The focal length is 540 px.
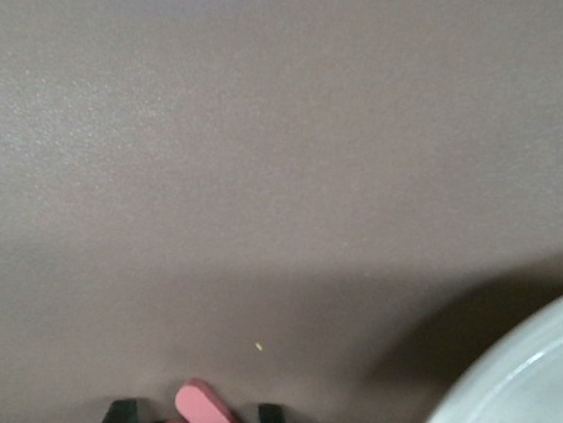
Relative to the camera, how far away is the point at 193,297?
0.527ft

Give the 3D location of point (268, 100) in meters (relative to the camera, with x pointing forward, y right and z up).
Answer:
(0.162, -0.004, 0.033)

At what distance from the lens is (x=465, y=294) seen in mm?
161

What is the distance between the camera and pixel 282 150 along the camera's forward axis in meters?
0.162

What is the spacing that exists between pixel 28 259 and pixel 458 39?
0.144m

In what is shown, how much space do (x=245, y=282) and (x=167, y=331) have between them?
0.092 feet

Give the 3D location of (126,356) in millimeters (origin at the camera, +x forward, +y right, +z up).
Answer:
(160, -47, -44)

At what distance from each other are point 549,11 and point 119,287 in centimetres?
14.9

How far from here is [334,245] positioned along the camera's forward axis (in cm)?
16.1

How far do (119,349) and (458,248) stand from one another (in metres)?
0.105

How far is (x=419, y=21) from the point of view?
0.163 meters

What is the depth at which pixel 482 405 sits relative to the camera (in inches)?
5.71

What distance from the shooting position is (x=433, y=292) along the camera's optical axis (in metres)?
0.161

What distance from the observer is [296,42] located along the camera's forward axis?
0.162 meters

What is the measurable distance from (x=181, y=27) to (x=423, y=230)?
93mm

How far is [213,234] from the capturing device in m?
0.161

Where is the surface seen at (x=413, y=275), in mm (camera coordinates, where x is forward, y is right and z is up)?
(161, 38, -19)
